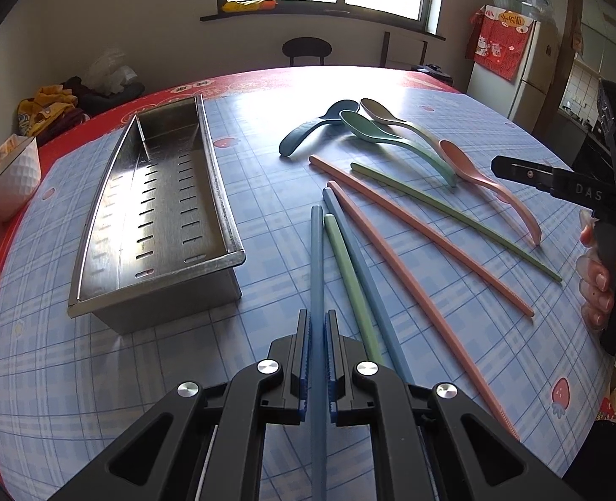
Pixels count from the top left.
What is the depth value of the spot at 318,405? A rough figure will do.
0.10 metres.

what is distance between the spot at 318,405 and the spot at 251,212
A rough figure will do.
0.13 metres.

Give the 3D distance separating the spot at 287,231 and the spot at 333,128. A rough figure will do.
0.18 metres.

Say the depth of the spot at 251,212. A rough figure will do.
0.18 metres.

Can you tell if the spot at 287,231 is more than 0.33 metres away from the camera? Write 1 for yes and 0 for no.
0

